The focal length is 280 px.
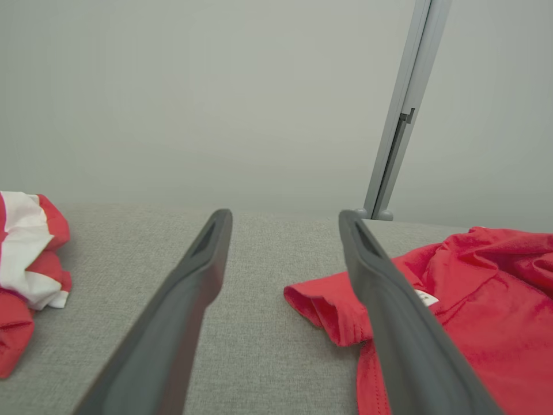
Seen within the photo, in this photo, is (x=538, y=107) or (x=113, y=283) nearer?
(x=113, y=283)

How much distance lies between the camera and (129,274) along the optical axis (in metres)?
0.276

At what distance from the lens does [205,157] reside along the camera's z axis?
67.3 cm

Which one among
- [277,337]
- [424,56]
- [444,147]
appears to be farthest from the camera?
[444,147]

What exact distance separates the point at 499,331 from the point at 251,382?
0.210m

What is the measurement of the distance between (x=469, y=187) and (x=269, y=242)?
24.47 inches

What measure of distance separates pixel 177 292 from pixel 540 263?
0.361 meters

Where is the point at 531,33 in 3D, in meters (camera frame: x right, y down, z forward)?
(0.532, -0.364, 0.522)

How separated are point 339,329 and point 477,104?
2.145 feet

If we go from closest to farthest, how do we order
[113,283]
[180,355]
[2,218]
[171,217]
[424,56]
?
[180,355] → [113,283] → [2,218] → [171,217] → [424,56]

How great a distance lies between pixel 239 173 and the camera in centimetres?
68.9

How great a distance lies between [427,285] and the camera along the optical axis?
0.257 m

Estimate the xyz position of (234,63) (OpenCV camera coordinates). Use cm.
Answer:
(-8.7, -29.7, 57.5)

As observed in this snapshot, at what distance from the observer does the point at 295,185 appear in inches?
27.59

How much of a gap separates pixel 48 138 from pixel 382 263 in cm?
82.2

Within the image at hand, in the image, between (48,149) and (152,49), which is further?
(48,149)

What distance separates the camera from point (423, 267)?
285 millimetres

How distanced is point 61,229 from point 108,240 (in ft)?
0.152

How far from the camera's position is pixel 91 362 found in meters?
0.198

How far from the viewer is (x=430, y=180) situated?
0.687m

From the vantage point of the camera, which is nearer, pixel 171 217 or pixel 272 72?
pixel 171 217

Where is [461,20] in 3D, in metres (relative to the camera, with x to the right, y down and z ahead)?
(0.372, -0.378, 0.522)

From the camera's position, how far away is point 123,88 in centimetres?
60.2
